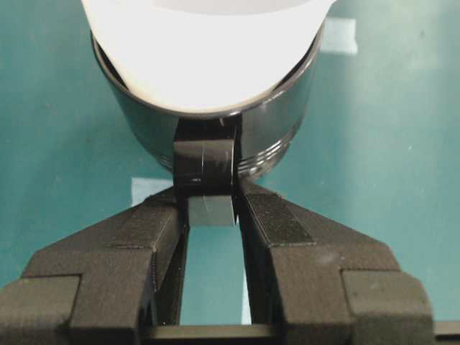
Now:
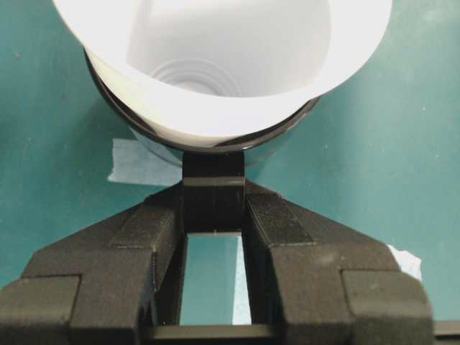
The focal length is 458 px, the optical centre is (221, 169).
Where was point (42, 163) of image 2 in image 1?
[69, 200]
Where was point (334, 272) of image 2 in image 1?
on the gripper
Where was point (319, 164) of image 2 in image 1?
[315, 198]
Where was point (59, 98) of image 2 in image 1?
[83, 142]
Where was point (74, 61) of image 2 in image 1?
[97, 109]
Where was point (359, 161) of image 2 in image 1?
[351, 195]
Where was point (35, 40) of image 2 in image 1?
[62, 91]
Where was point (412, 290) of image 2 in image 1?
on the gripper
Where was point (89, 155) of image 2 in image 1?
[110, 193]
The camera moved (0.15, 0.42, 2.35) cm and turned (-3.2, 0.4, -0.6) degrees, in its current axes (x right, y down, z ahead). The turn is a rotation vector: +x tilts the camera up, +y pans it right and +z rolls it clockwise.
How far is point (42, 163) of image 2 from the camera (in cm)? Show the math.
Match in image 1: (69, 200)
Lens distortion: small
Without the rotation = (69, 200) rotated by (3.2, -0.4, 0.6) degrees = (66, 173)
Shift in x = 66 - 42 = 24 px
Pixels from centre = 66 - 221 = -155 px
Depth = (focal length × move right - pixels from centre × move ahead) / shift = (458 × 0.15 - (-155) × 2.35) / 24 = (68.7 - (-364.25)) / 24 = 432.95 / 24 = 18.0 cm
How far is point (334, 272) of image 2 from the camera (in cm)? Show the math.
Match in image 1: it moves with the camera, so can't triangulate
Depth ≈ 8.2 cm
